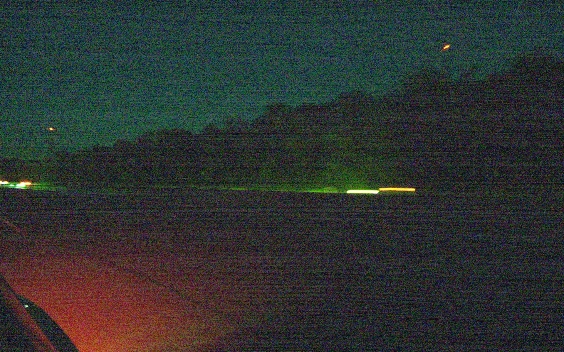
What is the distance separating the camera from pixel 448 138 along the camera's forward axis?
31.5 meters

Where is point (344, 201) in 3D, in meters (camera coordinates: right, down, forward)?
(2.72, 1.05, 12.00)

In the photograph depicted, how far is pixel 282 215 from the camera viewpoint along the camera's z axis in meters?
11.1

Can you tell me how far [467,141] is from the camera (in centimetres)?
2642

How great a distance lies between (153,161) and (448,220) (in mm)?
70257

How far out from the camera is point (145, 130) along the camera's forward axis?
246 feet

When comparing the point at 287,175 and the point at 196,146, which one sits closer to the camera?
the point at 287,175

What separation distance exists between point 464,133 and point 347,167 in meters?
16.7

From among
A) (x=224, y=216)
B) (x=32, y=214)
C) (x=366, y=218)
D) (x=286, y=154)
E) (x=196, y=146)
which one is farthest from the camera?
(x=196, y=146)

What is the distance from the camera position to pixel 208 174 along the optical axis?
5447cm

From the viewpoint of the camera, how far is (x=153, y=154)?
71066 millimetres

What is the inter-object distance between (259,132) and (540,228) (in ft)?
134

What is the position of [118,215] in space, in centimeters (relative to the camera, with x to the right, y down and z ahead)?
(-658, 162, 1211)

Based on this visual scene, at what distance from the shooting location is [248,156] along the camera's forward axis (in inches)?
1845

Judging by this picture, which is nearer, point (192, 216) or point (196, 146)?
point (192, 216)

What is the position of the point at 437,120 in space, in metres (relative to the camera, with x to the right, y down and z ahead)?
(17.95, -6.00, 32.96)

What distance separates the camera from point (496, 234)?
6985mm

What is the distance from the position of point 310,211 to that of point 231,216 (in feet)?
11.4

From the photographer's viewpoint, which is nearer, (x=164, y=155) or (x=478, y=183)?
(x=478, y=183)

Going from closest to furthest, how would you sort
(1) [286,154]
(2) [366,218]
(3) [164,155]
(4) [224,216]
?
(2) [366,218] < (4) [224,216] < (1) [286,154] < (3) [164,155]

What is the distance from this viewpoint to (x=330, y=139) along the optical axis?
3598cm

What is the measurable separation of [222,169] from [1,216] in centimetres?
3997

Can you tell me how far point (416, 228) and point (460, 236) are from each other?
1.24 meters
